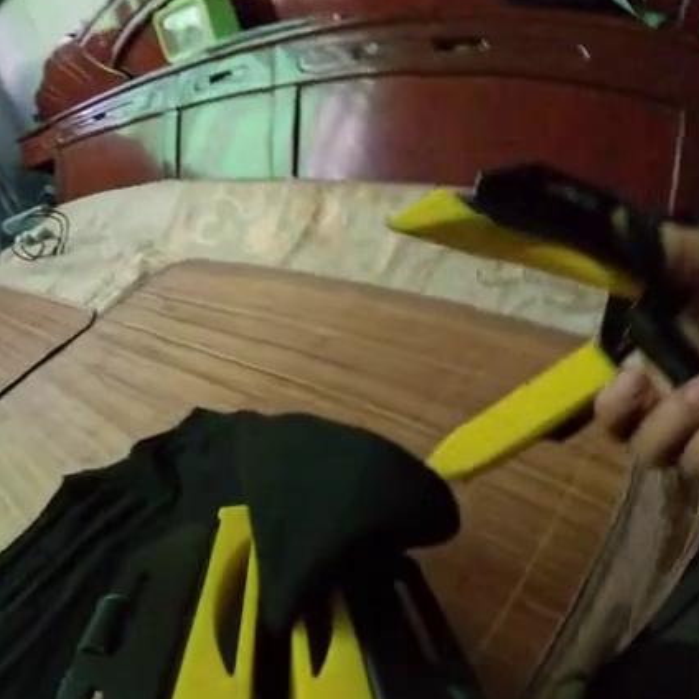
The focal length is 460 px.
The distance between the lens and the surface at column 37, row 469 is 422 millimetres.
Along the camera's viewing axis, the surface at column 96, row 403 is 503 millimetres out.
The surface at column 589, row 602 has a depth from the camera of 250 millimetres.
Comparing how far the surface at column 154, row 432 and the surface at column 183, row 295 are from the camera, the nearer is the surface at column 154, row 432.
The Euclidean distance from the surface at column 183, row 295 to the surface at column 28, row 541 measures 430 millimetres.
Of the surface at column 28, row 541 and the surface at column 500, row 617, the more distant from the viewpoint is the surface at column 28, row 541.
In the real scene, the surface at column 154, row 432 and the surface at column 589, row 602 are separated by 411 millimetres, point to point.
